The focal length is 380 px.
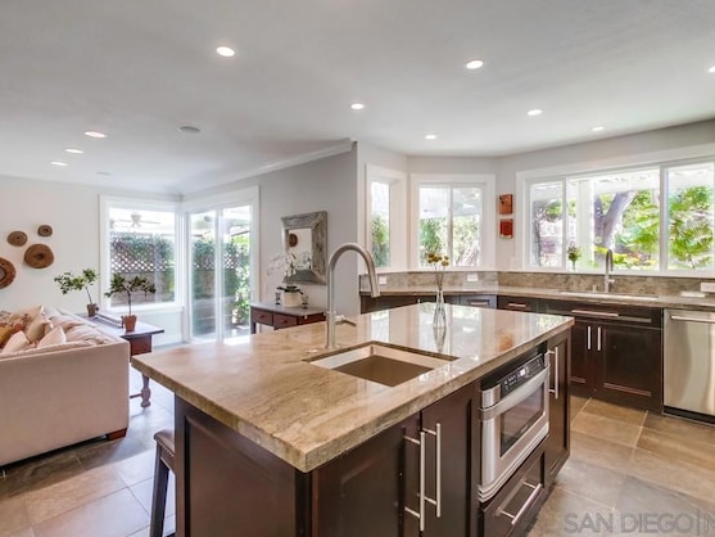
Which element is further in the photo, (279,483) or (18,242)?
(18,242)

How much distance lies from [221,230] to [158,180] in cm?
118

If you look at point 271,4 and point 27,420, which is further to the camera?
point 27,420

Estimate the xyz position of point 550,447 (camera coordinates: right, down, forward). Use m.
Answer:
(1.06, 0.99, 2.11)

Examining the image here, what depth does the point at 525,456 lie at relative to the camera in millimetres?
1814

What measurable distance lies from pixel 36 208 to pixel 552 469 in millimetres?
6691

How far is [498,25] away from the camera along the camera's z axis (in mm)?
2019

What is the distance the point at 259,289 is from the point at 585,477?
13.0ft

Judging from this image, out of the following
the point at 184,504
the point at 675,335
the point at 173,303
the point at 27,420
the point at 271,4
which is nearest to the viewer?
the point at 184,504

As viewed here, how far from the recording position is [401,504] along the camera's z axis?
1099 millimetres

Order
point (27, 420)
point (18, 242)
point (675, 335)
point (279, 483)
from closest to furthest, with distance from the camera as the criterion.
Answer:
point (279, 483) → point (27, 420) → point (675, 335) → point (18, 242)

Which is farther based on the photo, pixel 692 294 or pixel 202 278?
pixel 202 278

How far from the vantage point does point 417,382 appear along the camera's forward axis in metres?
1.22

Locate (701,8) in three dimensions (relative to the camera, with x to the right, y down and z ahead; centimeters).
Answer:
(171, -129, 191)

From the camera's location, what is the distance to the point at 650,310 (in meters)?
3.32

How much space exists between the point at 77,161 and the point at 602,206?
6104mm

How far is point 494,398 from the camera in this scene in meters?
1.50

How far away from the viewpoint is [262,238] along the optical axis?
16.5ft

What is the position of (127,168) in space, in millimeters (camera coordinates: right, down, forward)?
(-3016, -1304, 4887)

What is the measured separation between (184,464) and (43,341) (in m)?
2.58

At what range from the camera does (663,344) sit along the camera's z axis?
329cm

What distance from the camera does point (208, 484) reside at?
3.89ft

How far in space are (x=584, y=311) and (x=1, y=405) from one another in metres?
4.67
